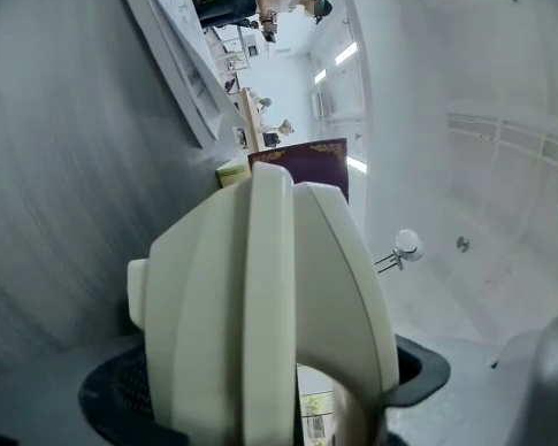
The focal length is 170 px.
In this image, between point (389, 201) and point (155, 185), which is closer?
point (155, 185)

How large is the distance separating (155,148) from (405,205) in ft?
10.40

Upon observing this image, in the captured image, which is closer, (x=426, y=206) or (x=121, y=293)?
(x=121, y=293)

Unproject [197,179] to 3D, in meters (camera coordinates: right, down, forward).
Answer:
(-0.097, -0.053, 0.194)

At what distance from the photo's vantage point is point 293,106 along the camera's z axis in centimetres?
506.5

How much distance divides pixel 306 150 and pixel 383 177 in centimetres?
254.3

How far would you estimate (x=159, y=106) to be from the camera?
0.13m

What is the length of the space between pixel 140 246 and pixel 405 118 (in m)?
2.81

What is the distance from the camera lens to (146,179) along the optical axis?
0.355 ft

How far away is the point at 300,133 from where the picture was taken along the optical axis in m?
5.57

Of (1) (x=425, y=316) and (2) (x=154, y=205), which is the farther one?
(1) (x=425, y=316)

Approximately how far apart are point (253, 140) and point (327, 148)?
39.20 inches

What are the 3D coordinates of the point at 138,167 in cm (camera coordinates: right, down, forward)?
(-9.8, -4.2, 10.1)

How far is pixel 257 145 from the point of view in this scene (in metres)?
1.15

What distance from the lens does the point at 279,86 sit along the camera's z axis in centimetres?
474.2

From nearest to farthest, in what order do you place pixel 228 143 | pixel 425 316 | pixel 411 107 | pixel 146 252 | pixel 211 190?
pixel 146 252 < pixel 211 190 < pixel 228 143 < pixel 411 107 < pixel 425 316

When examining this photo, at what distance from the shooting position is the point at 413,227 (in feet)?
8.72

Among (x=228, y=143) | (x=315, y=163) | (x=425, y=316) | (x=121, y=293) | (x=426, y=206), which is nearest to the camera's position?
(x=121, y=293)

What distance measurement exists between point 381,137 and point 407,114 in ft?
1.62

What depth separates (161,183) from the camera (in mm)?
126

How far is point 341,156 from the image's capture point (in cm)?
26.9

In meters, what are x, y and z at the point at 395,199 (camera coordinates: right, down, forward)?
(1.789, -0.394, 2.438)

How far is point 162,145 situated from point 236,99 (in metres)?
1.14
